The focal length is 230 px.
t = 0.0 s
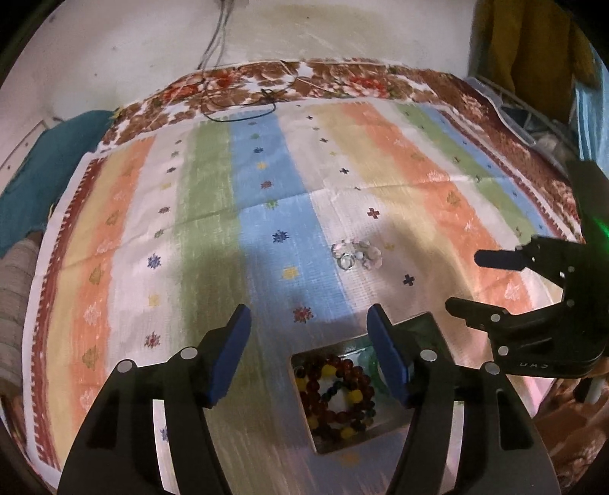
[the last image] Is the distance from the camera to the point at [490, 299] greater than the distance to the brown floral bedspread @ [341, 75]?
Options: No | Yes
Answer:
No
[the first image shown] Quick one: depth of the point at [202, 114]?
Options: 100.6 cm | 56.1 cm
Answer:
56.1 cm
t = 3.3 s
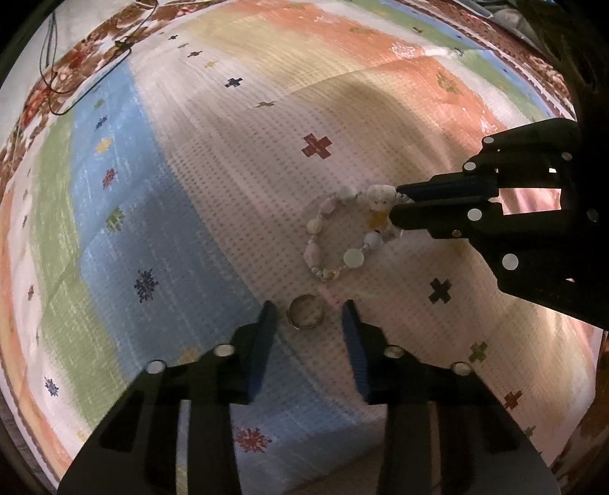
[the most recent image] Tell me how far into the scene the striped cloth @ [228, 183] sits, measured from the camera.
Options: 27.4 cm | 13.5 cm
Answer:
13.5 cm
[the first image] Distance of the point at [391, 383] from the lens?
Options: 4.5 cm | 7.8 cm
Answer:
7.8 cm
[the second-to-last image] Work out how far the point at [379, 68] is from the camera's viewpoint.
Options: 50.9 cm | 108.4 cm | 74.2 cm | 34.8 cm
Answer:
74.2 cm
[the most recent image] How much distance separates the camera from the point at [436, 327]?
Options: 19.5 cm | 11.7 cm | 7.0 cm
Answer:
11.7 cm
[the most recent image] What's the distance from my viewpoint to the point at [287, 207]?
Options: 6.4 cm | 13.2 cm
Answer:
13.2 cm
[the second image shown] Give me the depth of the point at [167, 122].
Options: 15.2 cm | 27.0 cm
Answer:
15.2 cm
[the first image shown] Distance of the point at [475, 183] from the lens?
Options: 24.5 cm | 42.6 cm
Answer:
42.6 cm
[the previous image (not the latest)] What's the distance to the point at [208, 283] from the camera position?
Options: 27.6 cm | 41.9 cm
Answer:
27.6 cm
